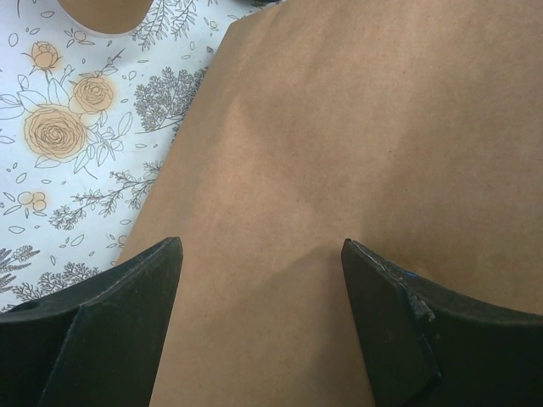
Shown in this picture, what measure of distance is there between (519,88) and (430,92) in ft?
0.102

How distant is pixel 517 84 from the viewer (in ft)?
0.386

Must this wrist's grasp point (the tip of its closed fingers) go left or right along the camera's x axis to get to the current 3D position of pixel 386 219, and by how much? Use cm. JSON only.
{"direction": "right", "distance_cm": 5.2}

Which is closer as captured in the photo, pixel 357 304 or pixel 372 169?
pixel 357 304

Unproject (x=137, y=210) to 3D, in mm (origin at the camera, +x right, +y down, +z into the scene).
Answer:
(-103, 3, 268)

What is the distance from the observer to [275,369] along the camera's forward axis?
0.143 m

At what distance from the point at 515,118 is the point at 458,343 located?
9.4cm

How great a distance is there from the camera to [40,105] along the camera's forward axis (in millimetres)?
238

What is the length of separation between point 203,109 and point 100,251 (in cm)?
13.4

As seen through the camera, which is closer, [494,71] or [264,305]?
[494,71]

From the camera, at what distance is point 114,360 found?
0.277 feet

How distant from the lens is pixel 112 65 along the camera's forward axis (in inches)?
10.21

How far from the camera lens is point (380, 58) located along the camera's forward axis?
0.158 metres

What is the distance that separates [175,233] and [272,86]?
0.107 meters

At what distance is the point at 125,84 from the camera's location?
0.866ft

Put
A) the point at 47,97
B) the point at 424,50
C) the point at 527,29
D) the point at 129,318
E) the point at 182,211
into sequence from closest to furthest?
the point at 129,318
the point at 527,29
the point at 424,50
the point at 182,211
the point at 47,97

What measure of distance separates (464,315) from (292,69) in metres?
0.162

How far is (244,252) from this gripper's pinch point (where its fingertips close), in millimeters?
25

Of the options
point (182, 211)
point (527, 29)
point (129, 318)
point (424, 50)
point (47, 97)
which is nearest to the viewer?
point (129, 318)

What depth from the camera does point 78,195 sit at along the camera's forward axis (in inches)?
9.79

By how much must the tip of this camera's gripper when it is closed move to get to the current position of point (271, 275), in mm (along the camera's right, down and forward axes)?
(4, 15, 11)

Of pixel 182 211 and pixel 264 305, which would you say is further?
pixel 182 211

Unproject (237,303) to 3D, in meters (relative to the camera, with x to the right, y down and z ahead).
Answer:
(-0.014, 0.048, 0.165)

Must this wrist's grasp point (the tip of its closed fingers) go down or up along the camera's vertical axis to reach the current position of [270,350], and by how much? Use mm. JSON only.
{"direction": "down", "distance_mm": 46}

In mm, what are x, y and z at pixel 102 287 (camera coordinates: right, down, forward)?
(-43, 21, 88)

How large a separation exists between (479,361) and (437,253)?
0.070 meters

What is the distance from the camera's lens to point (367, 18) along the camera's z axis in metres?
0.168
